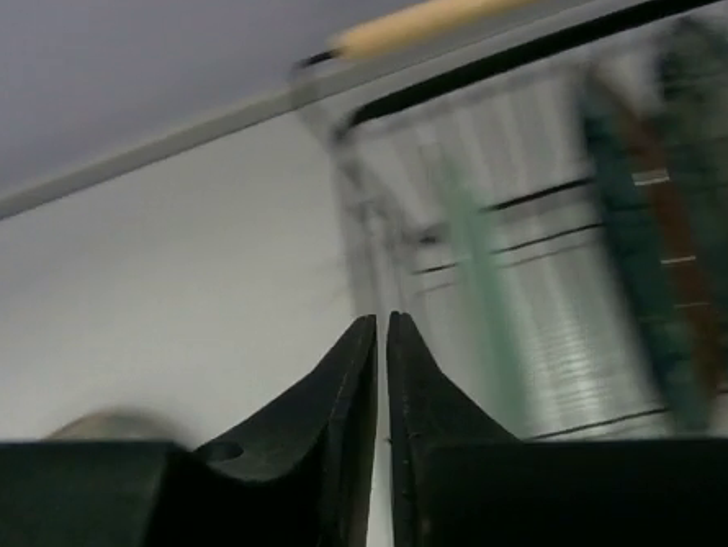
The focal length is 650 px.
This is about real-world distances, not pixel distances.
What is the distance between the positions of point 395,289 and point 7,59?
388mm

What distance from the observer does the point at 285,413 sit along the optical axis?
0.093 meters

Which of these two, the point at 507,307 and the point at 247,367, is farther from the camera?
the point at 247,367

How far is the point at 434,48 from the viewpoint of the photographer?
568 millimetres

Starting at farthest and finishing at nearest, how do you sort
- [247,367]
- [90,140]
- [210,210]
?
[90,140]
[210,210]
[247,367]

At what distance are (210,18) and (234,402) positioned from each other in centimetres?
31.8

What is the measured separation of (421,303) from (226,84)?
11.73 inches

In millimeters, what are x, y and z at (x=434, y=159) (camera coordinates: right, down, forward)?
(58, -93, 525)

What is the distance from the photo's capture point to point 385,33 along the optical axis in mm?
337

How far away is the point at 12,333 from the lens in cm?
61.7

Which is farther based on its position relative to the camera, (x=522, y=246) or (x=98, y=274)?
(x=98, y=274)

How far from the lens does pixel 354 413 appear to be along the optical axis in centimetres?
9.2

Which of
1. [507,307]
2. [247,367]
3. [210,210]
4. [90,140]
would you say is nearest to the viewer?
[507,307]

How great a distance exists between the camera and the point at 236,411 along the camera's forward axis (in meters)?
0.504

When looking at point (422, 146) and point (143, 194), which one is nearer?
point (422, 146)

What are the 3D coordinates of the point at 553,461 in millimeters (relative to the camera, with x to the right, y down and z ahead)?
(10, 10, 33)

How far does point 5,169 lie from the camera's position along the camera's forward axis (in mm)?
690

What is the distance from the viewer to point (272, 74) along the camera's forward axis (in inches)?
24.08

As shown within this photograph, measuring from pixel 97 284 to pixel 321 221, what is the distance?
0.222 meters

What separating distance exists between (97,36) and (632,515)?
61.0cm

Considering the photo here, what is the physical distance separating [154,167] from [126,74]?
90 millimetres

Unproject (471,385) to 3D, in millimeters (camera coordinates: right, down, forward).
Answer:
(75, 78, 449)

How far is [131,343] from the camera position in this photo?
0.563 metres
